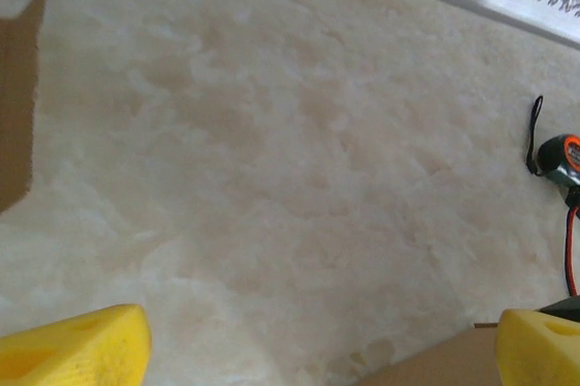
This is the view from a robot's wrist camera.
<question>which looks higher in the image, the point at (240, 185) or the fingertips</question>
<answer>the point at (240, 185)</answer>
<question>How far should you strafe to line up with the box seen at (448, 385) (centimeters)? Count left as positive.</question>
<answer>-7.6</answer>
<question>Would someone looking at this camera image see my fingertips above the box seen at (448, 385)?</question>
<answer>yes</answer>
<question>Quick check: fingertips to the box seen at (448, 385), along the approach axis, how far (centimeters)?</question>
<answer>9.5</answer>
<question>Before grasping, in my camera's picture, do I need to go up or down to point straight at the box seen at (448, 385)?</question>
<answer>down</answer>
